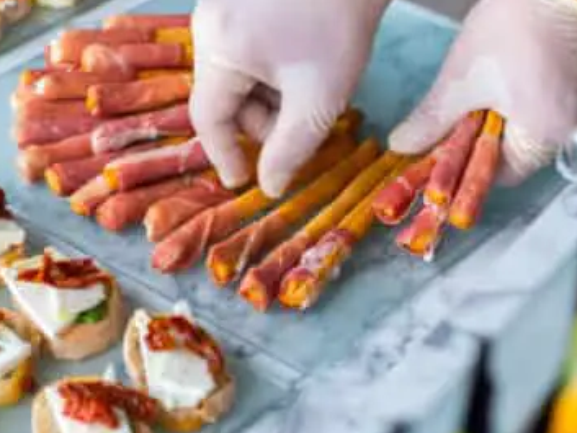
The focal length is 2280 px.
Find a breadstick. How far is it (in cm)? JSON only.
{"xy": [286, 216], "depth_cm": 110.9}
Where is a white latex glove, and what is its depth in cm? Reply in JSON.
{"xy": [295, 40], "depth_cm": 111.8}
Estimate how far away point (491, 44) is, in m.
1.101
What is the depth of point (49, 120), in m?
1.163
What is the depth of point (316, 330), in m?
1.051
